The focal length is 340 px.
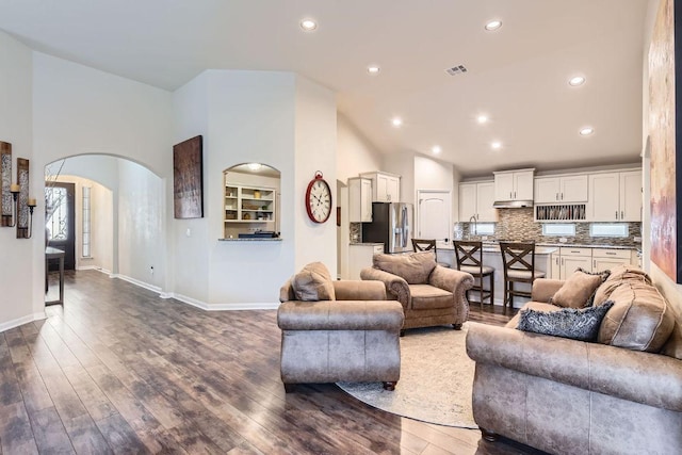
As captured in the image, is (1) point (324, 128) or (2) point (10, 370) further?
(1) point (324, 128)

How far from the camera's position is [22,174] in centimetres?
421

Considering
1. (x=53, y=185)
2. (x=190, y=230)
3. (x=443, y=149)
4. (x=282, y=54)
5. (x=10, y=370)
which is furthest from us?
(x=53, y=185)

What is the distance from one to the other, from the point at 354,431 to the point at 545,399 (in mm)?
1068

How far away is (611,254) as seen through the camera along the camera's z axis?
6.03 m

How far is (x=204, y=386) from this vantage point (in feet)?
8.64

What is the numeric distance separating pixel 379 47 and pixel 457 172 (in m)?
4.69

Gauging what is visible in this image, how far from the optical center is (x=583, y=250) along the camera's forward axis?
20.5ft

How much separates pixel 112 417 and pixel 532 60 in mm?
5752

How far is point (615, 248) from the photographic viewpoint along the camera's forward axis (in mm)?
6004

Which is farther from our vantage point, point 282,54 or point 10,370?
point 282,54

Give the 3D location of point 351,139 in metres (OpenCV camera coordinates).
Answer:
(0.20, -1.78, 6.93)

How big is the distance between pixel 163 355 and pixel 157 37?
356cm

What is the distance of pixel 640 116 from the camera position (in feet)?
17.2

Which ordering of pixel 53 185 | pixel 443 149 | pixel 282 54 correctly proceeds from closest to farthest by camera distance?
pixel 282 54
pixel 443 149
pixel 53 185

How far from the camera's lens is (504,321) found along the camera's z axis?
4.35m

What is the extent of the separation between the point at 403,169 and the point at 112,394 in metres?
6.45

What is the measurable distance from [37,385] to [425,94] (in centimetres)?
587

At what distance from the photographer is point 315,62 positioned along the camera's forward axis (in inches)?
182

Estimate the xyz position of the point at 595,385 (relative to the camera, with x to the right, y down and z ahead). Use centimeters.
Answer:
(120, 75, 163)

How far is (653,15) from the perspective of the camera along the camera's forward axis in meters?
2.95

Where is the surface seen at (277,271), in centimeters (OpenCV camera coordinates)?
(-92, 63, 499)

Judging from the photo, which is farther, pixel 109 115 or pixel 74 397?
pixel 109 115
